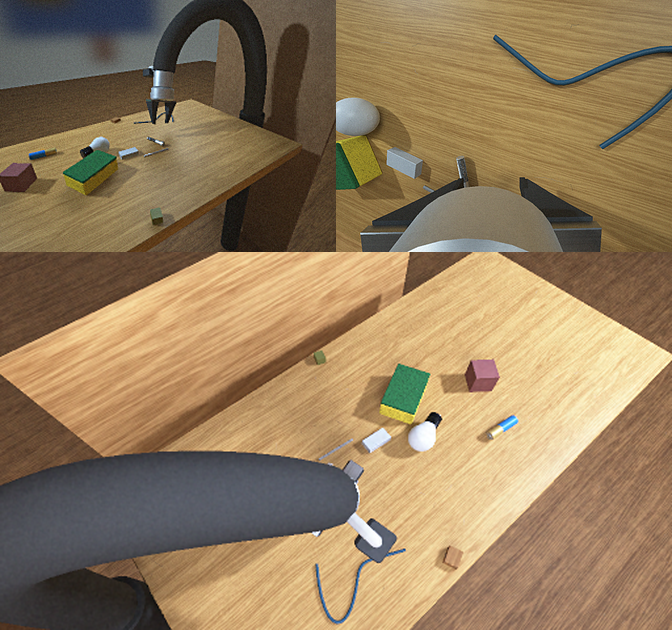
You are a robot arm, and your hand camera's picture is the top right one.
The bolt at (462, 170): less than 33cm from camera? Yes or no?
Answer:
Yes
